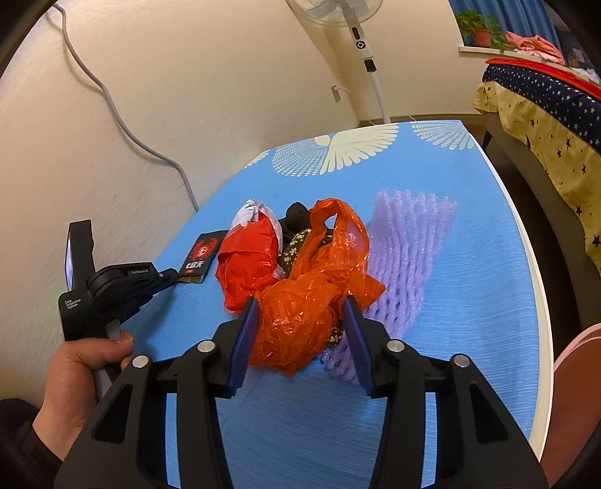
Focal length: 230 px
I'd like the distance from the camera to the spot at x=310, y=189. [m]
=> 0.316 m
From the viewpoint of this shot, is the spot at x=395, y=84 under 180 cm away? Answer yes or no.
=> Yes
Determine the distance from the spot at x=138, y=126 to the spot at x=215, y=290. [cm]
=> 30.0 cm
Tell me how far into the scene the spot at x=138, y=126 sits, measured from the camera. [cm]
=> 27.0 cm
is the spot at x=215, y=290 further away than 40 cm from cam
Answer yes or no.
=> No
